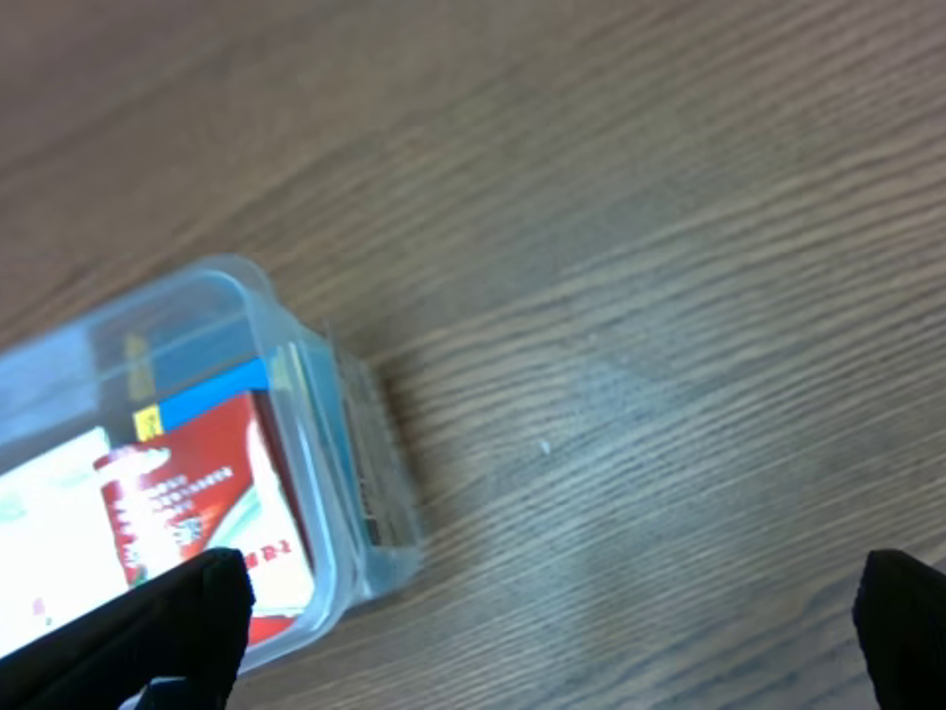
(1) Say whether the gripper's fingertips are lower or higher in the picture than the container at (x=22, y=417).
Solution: lower
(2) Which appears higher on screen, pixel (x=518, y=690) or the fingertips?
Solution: the fingertips
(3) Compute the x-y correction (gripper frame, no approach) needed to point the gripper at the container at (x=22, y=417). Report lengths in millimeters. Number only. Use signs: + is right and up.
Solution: -214, -61
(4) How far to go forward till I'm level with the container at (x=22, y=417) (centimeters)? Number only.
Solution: 15.1
